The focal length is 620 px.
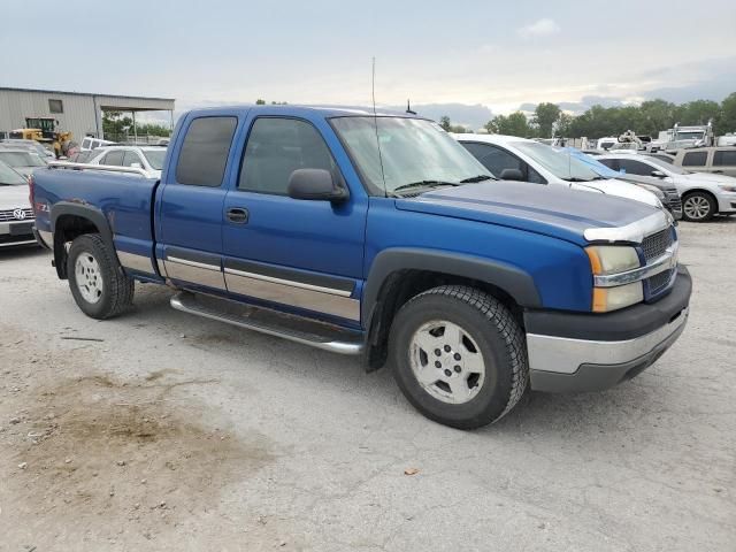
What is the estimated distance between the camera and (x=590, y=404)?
3988mm

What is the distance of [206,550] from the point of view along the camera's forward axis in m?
2.61

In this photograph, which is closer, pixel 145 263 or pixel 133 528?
pixel 133 528

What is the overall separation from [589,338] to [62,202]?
15.8 feet

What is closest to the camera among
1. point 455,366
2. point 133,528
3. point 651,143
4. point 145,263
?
point 133,528

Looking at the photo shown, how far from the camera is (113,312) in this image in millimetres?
5703

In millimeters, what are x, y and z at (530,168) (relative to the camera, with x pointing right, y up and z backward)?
(2127, 1406, -8094)

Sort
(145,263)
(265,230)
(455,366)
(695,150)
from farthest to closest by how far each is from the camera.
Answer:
(695,150)
(145,263)
(265,230)
(455,366)

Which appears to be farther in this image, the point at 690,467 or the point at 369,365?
the point at 369,365

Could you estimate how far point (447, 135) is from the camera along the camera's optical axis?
4883 mm

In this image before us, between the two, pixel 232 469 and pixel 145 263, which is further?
pixel 145 263

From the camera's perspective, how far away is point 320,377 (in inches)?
175

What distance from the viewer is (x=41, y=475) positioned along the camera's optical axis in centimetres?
317

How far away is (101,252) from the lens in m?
5.51

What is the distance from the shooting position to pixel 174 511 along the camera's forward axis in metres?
2.87

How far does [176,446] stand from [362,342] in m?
1.29

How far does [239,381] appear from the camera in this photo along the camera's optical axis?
173 inches

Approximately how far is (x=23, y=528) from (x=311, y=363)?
229 centimetres

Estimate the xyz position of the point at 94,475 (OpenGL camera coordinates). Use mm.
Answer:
(-1397, -1020, -3166)

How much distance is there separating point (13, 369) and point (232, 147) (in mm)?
2333

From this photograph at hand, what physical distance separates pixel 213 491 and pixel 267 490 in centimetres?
26

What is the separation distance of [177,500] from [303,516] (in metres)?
0.62

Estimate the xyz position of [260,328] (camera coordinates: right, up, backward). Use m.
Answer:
(-0.77, -0.37, -4.41)
